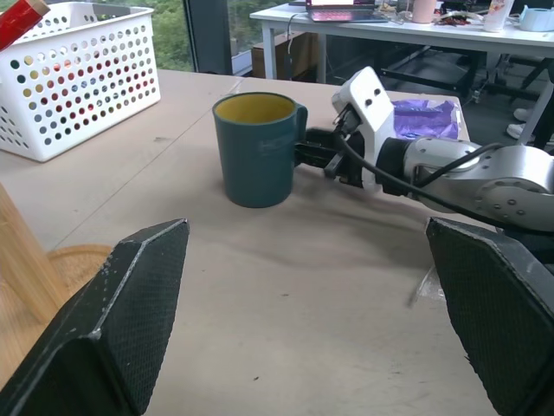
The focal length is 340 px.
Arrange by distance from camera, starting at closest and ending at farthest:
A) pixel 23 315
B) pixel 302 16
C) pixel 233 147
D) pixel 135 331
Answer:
pixel 135 331 → pixel 23 315 → pixel 233 147 → pixel 302 16

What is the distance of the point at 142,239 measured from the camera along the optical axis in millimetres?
77

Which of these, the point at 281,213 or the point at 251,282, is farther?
the point at 281,213

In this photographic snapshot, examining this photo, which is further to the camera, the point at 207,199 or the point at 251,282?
the point at 207,199

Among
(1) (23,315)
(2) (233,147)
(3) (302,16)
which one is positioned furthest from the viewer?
(3) (302,16)

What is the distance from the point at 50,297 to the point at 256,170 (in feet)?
0.640

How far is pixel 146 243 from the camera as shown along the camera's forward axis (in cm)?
7.5

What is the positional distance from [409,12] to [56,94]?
1239 millimetres

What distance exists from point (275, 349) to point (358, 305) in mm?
71

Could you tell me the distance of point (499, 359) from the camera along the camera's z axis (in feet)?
0.229

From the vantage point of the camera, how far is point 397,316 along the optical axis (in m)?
0.246

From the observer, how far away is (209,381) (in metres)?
0.212

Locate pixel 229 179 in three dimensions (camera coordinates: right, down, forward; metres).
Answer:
(-0.047, -0.030, 0.344)

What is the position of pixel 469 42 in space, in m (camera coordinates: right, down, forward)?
(0.611, -0.528, 1.069)

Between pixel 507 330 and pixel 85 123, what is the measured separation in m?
0.526

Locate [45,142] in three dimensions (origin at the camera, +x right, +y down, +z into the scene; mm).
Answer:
(-290, -84, 424)

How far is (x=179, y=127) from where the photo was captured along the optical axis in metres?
0.510

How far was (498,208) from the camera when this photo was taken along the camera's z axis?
266 millimetres

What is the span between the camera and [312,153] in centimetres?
34.7

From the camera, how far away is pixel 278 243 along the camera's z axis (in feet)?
1.011

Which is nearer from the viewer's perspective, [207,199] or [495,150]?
[495,150]

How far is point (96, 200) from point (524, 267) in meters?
0.390

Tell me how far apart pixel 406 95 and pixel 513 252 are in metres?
0.521
